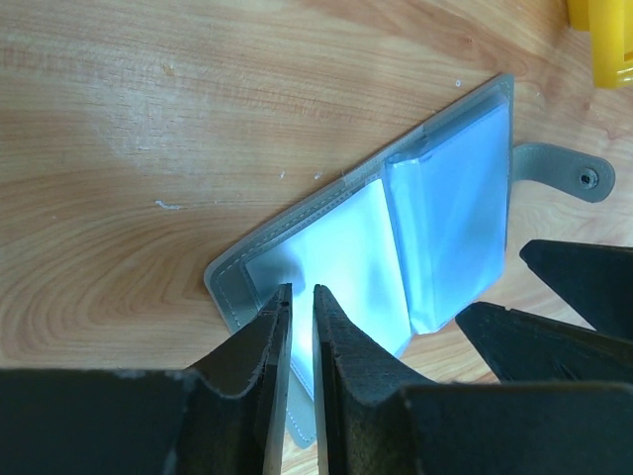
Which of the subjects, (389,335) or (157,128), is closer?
(157,128)

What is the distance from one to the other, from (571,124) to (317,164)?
189 mm

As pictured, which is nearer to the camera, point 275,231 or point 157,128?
point 157,128

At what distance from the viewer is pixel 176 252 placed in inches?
4.84

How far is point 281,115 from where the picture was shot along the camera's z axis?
128 millimetres

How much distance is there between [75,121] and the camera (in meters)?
0.095

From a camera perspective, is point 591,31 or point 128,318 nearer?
point 128,318

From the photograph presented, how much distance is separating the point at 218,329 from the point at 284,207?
4.7cm

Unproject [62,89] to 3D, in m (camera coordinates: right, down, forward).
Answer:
(-0.056, -0.032, 0.091)

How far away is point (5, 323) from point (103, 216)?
0.035 m

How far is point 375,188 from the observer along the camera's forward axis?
159 mm

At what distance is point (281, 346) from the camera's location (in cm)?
9.1

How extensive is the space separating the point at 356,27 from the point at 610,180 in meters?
0.135

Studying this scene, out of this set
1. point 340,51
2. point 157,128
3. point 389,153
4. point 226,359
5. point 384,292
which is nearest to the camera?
point 226,359

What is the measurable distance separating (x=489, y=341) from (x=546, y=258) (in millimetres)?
75

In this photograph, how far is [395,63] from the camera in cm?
15.0

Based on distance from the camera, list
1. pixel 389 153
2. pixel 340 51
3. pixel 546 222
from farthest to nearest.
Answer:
1. pixel 546 222
2. pixel 389 153
3. pixel 340 51

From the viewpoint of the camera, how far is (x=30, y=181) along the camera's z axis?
94mm

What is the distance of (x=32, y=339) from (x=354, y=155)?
0.113m

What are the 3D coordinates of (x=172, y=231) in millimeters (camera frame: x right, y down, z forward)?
(-41, -2, 120)

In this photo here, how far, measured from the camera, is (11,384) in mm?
31

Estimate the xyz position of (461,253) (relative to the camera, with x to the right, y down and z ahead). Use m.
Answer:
(0.066, 0.007, 0.196)

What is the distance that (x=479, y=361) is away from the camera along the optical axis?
29.8 cm
